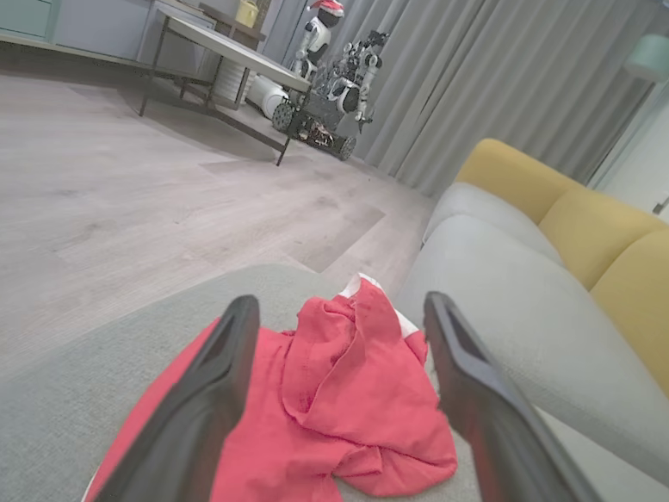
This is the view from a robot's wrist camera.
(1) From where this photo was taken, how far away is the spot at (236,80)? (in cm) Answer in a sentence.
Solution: It's roughly 317 cm from the lens.
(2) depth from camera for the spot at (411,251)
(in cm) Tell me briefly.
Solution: Estimated at 209 cm.
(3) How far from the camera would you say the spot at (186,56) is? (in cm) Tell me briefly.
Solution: About 253 cm.
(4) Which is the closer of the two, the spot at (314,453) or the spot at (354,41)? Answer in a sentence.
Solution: The spot at (314,453) is closer to the camera.
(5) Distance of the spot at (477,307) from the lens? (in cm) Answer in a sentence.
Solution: I'd estimate 73 cm.
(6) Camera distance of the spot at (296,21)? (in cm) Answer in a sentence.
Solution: It's about 375 cm away.
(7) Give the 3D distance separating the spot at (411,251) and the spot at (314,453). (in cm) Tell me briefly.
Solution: ~189 cm
